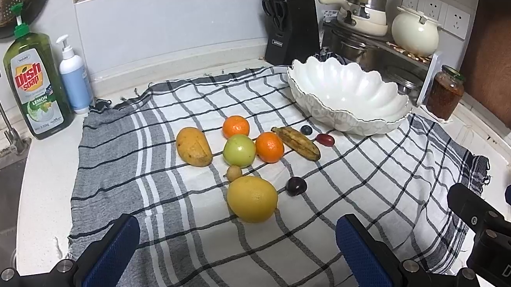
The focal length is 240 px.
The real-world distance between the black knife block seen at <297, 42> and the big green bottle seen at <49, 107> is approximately 637 millimeters.
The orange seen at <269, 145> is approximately 46 millimeters in width.
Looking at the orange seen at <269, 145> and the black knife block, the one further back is the black knife block.
